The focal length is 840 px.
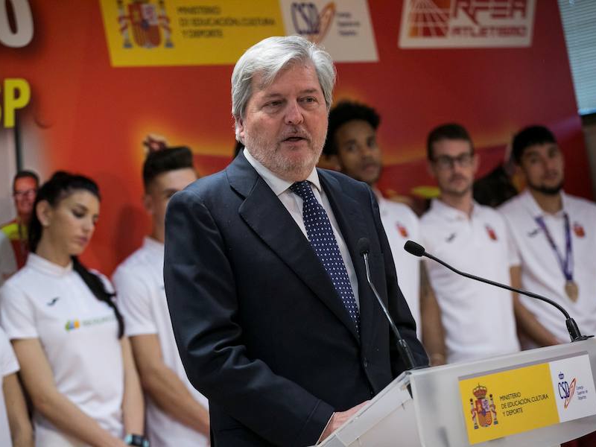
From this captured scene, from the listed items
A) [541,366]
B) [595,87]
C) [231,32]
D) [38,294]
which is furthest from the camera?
[595,87]

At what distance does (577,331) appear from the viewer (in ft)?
6.57

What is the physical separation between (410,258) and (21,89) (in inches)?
96.0

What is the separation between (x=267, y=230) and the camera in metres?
2.03

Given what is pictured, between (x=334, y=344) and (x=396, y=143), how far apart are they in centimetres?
369

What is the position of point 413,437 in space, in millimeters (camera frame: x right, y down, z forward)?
(221, 411, 1618)

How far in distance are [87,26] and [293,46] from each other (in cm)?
284

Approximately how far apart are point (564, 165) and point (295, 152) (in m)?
4.56

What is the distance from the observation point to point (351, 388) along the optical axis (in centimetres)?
199

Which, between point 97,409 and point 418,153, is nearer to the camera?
point 97,409

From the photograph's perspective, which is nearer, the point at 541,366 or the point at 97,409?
the point at 541,366

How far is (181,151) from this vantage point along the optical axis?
472 centimetres

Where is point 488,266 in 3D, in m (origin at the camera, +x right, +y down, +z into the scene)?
(1.20, 0.27, 5.33)

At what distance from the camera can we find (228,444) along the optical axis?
77.2 inches

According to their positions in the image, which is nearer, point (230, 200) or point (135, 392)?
point (230, 200)

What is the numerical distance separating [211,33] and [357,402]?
3465 mm

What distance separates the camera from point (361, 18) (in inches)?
219

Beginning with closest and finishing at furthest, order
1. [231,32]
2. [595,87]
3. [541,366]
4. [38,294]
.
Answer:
[541,366]
[38,294]
[231,32]
[595,87]

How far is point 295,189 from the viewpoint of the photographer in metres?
2.17

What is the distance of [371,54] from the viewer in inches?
219

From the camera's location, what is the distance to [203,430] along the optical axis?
443 centimetres

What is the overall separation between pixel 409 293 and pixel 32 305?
2185 mm

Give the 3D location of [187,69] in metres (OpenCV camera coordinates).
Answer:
(-0.64, -0.90, 4.91)
